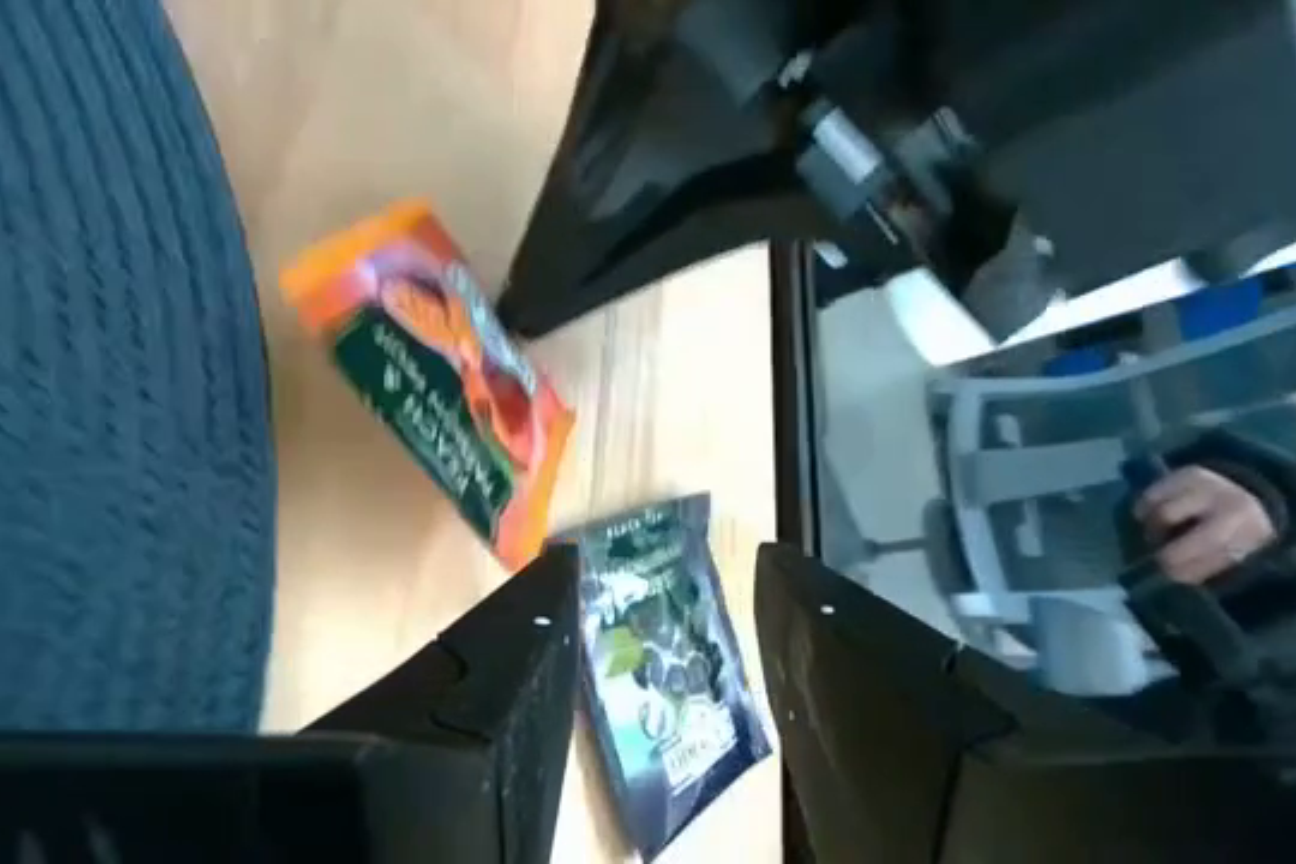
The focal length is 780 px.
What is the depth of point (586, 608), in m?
0.17
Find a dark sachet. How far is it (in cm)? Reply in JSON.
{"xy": [668, 685], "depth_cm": 18.7}
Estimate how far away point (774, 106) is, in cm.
14.3
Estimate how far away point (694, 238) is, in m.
0.17
